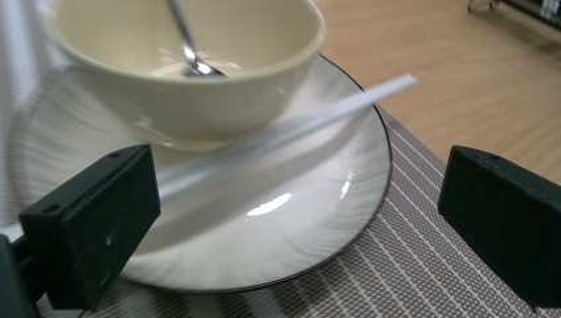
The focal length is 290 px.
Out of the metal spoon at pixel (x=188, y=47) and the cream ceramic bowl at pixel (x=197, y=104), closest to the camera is the cream ceramic bowl.
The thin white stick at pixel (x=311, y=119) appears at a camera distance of 19.4 cm.
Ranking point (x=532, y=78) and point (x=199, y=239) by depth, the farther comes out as point (x=532, y=78).
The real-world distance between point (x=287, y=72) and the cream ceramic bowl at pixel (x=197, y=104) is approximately 3.7 cm.
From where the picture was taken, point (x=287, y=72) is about 11.2 cm away.
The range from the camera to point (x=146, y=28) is 17.2 cm.
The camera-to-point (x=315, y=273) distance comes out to 13.8 cm.
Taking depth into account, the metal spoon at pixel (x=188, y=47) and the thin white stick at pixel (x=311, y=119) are 8.8 cm apart.
